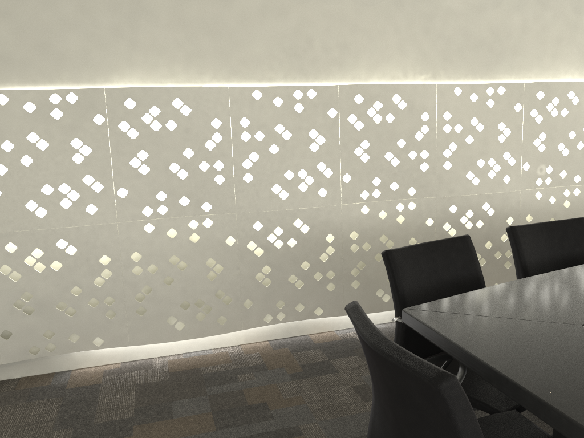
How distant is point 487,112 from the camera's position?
9.88ft

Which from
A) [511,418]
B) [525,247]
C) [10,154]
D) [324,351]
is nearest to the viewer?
[511,418]

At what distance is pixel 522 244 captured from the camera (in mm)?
2014

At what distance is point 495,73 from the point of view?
9.99 feet

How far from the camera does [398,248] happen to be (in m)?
1.74

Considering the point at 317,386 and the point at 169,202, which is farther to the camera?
the point at 169,202

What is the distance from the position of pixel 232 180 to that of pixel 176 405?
1120mm

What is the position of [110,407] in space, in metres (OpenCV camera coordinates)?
(-0.80, 0.83, 2.23)

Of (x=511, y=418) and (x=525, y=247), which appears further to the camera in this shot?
(x=525, y=247)

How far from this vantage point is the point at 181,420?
211 cm

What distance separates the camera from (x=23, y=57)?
2.35m

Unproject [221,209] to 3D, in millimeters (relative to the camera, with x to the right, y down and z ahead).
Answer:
(-370, -49, 2658)

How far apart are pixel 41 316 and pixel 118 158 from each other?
869 mm

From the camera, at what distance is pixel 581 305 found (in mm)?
1392

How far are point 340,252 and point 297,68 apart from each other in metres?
1.04

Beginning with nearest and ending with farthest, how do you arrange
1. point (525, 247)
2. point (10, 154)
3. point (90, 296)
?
point (525, 247), point (10, 154), point (90, 296)

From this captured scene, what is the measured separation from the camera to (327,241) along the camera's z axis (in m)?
2.83

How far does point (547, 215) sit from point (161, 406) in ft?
8.47

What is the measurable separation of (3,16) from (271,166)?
4.66ft

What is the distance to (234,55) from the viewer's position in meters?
2.61

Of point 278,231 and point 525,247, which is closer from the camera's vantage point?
point 525,247

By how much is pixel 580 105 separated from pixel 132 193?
2.74m

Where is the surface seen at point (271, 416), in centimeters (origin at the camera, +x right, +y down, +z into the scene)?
(-8, 82, 211)
